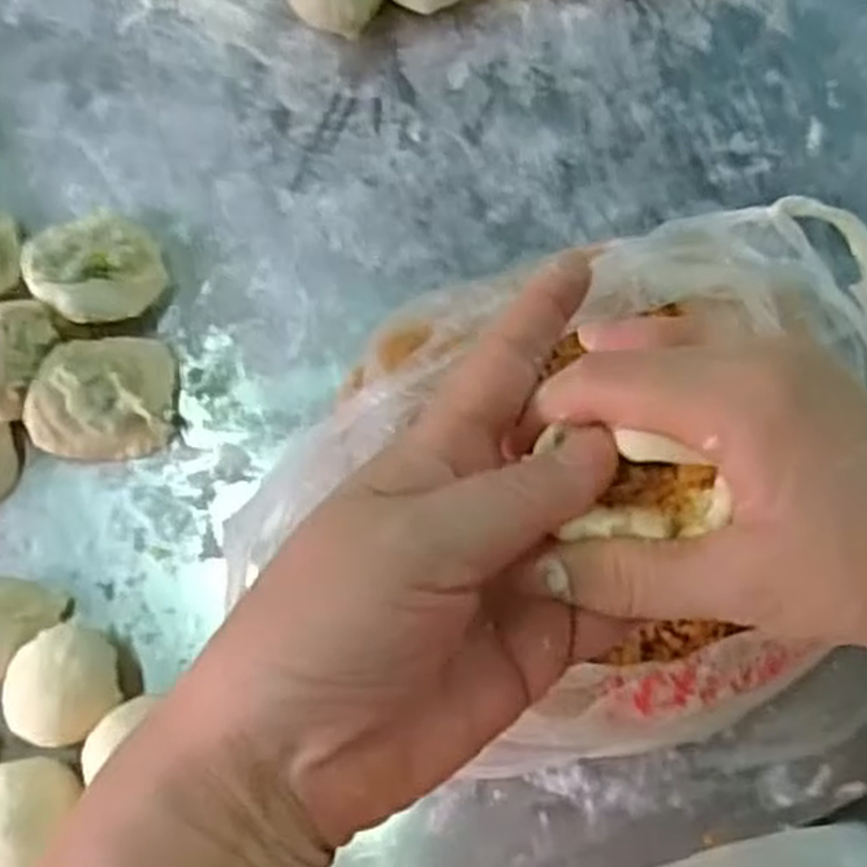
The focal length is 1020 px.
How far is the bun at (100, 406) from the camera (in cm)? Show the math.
Opposite edges: (24, 402), (176, 401)
True span ~ 6.7 cm
Apparent span = sqrt((176 - 24)**2 + (402 - 401)**2) = 152 px
Depth = focal length * true span / apparent span = 1020 * 6.7 / 152 = 45.0 cm
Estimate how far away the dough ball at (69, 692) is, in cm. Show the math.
Opposite edges: (61, 623), (61, 748)
True span ~ 5.1 cm
Apparent span = 748 - 623 = 125 px
Depth = focal length * true span / apparent span = 1020 * 5.1 / 125 = 41.6 cm
